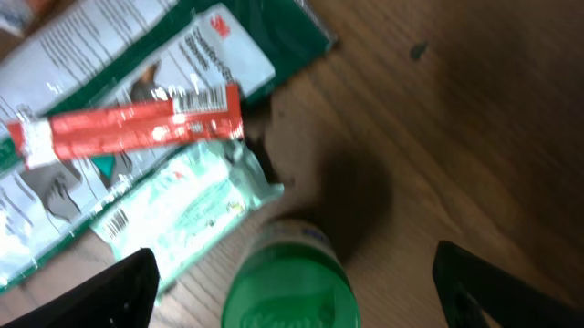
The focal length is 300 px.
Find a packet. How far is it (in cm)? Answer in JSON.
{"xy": [179, 212], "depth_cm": 19.3}
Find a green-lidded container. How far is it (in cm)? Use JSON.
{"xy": [290, 292], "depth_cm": 13.4}
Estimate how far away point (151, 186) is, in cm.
19.4
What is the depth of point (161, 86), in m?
0.19
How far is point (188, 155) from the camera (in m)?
0.19
